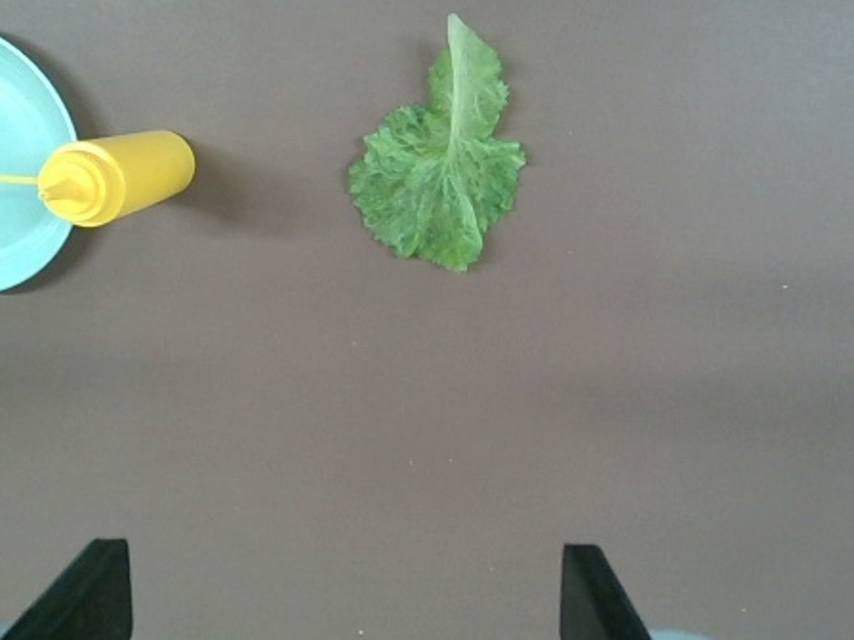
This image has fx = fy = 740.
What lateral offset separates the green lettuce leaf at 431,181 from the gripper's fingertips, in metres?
0.036 to the right

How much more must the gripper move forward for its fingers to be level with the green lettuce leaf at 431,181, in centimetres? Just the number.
37.6

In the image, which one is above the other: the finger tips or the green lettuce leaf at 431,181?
the green lettuce leaf at 431,181

